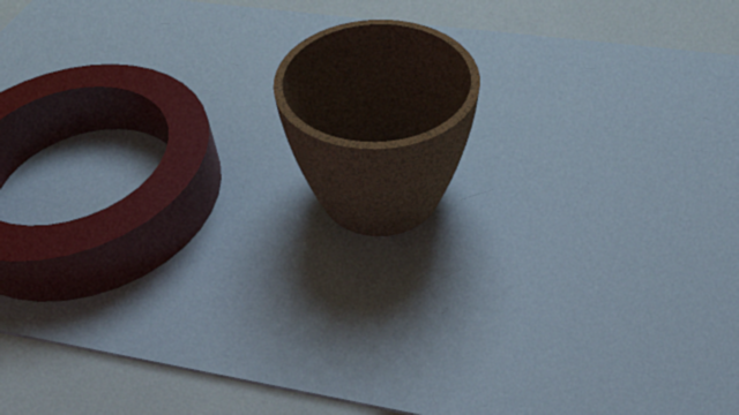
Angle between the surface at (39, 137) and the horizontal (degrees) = 90 deg
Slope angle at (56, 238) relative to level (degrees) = 0 deg
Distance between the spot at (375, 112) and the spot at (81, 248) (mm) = 122 millimetres
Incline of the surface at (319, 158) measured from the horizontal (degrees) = 84 deg
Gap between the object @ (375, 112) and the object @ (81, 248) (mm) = 34 millimetres
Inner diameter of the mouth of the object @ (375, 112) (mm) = 64 millimetres
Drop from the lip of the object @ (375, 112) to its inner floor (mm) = 52 millimetres
